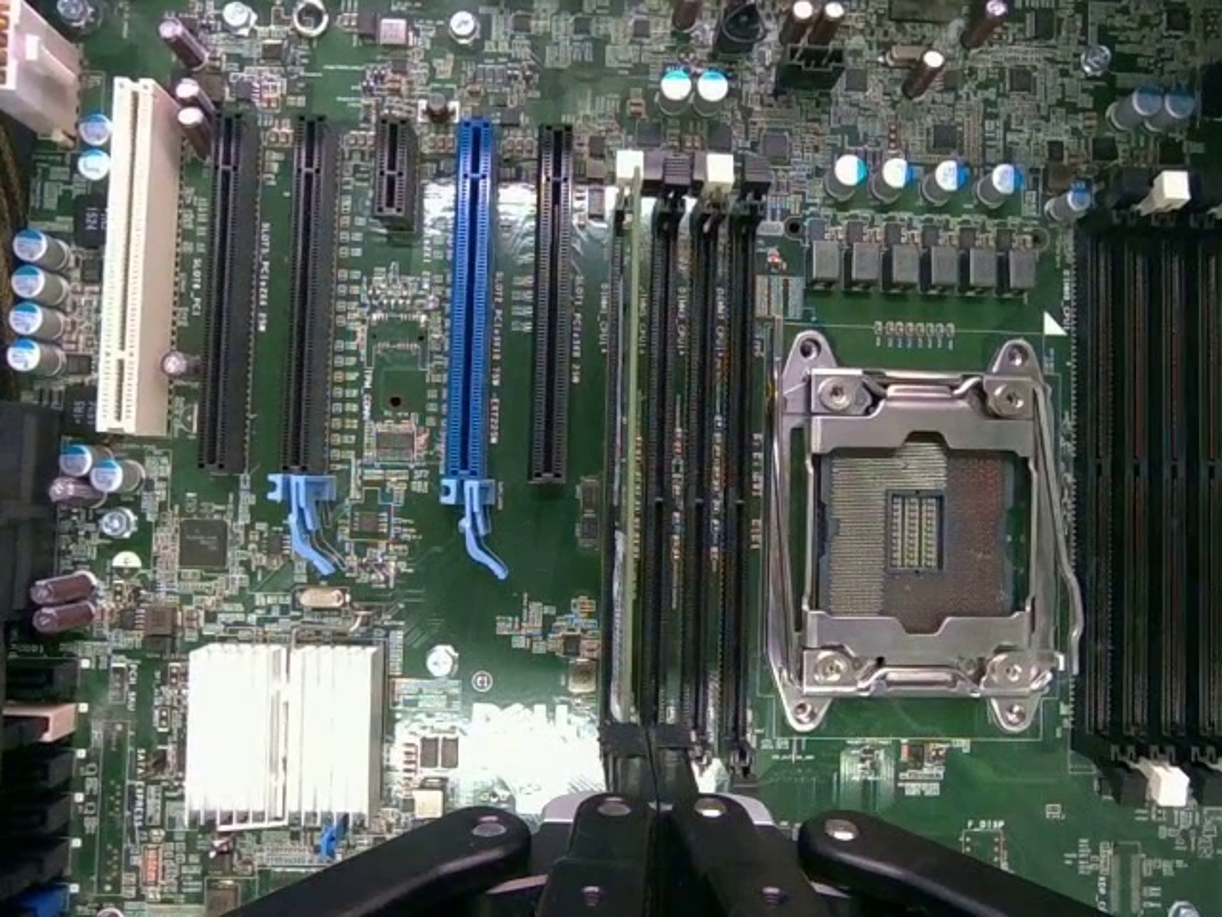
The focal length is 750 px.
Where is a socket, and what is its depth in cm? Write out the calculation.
Location: (928, 526)
Opposite edges: (923, 695), (930, 372)
Apparent span = √((930 - 923)² + (695 - 372)²) = 323 px
Physical span ≈ 8.3 cm
Distance from the camera = focal length × physical span / apparent span = 750 × 8.3 / 323 = 19.3 cm
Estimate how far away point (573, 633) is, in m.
0.192
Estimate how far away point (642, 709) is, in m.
0.190
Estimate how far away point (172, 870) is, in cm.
18.7
